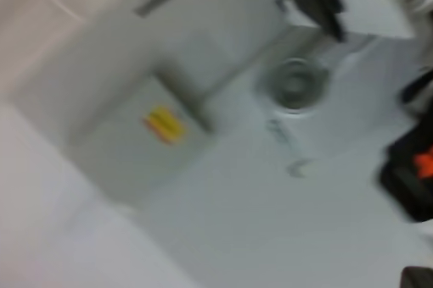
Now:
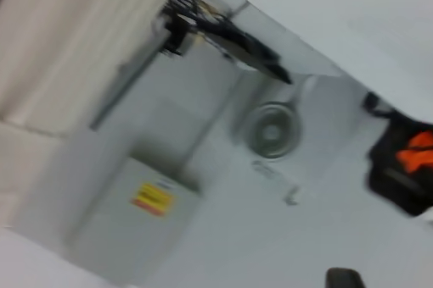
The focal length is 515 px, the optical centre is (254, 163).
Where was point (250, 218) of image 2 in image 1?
[249, 176]
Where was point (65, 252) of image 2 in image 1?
[63, 147]
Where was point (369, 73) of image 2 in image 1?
out of view
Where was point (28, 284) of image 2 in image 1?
[17, 166]
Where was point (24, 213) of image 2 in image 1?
[35, 96]
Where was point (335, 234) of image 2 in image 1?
[325, 218]
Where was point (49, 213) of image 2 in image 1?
[60, 104]
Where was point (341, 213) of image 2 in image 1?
[337, 200]
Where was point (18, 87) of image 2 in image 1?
out of view
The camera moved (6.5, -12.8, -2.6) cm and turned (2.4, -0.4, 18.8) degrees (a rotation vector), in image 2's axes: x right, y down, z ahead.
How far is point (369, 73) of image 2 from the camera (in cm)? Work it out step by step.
In image 1: out of view, so can't triangulate
Depth by eye ≈ 68.1 cm
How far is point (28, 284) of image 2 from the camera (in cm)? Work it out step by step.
In image 1: (17, 166)
Lens distortion: small
Without the rotation = (17, 166) rotated by (-2.4, 0.4, -18.8) degrees = (37, 263)
Shift in y = 263 − 284 = -21 px
Pixels from centre = 263 − 163 = 100 px
Depth = (focal length × move down − pixels from centre × move ahead) / shift = (515 × (-12.8) − 100 × (-2.6)) / (-21) = (-6592 − (-260)) / (-21) = -6332 / (-21) = 301.5 cm
